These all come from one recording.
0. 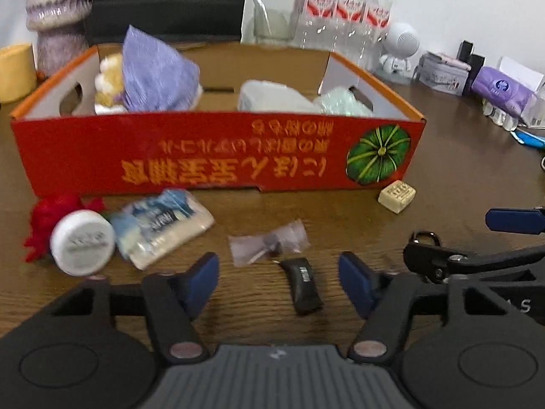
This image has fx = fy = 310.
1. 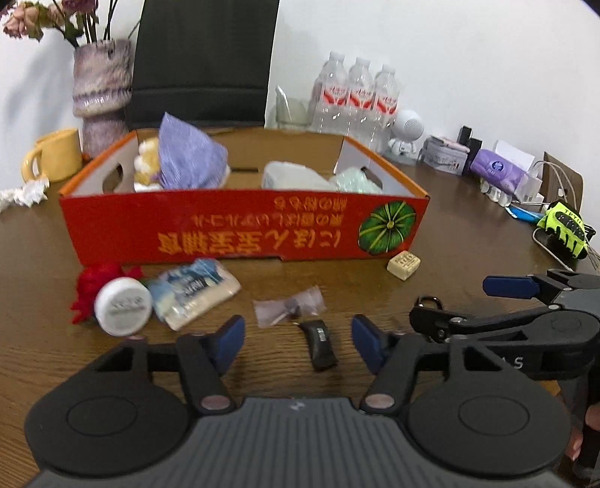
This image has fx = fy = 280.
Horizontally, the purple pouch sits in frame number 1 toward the left.
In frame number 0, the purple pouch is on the left.
